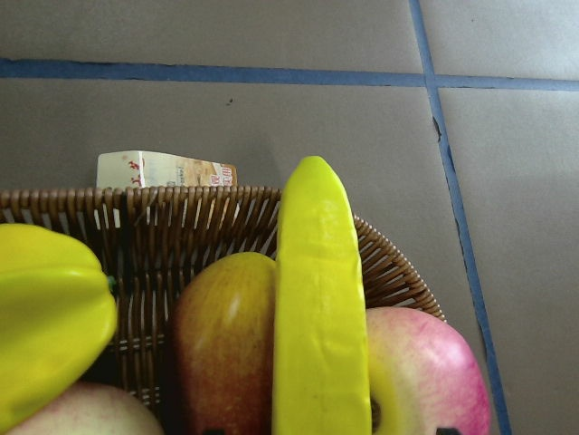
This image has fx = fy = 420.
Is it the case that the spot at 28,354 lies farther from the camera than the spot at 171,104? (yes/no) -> no
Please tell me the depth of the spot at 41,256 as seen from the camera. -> It's 14 cm away.
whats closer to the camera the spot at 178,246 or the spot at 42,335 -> The spot at 42,335, it seems.
